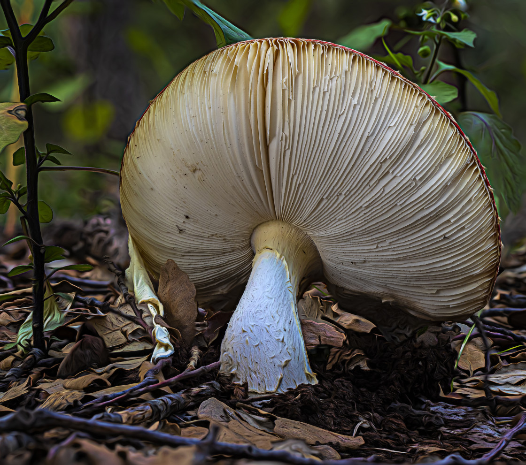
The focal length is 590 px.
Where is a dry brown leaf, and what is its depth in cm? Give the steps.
Position in the image: (268, 428)
Edges: (197, 413), (363, 443)
Apparent size = √((363 - 197)² + (443 - 413)²) = 169 px
True size ≈ 5.8 cm
Distance = focal length · true size / apparent size = 590 · 5.8 / 169 = 20.2 cm
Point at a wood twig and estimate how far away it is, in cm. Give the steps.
Position in the image: (157, 385)
Edges: (84, 404), (219, 363)
Apparent size = √((219 - 84)² + (404 - 363)²) = 141 px
True size ≈ 4.9 cm
Distance = focal length · true size / apparent size = 590 · 4.9 / 141 = 20.5 cm
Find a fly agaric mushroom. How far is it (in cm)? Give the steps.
Position in the image: (305, 196)
Edges: (123, 167), (496, 224)
Apparent size = √((496 - 123)² + (224 - 167)²) = 377 px
True size ≈ 16.0 cm
Distance = focal length · true size / apparent size = 590 · 16.0 / 377 = 25.0 cm
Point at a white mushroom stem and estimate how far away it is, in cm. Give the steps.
Position in the image: (271, 314)
Edges: (259, 391), (284, 223)
Apparent size = √((284 - 259)² + (391 - 223)²) = 170 px
True size ≈ 7.3 cm
Distance = focal length · true size / apparent size = 590 · 7.3 / 170 = 25.3 cm
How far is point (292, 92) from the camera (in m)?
0.230
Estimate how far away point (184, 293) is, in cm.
26.5
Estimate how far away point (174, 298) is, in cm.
26.4
